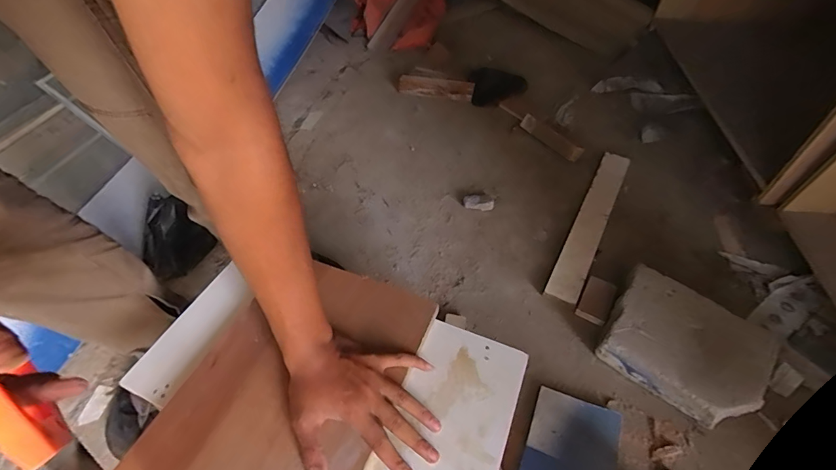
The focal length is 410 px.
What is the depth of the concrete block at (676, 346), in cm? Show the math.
Edges: (612, 311), (765, 394)
True size ≈ 31.2 cm
Apparent size = √((765 - 612)² + (394 - 311)²) = 174 px
Depth = focal length · true size / apparent size = 410 · 31.2 / 174 = 73.5 cm
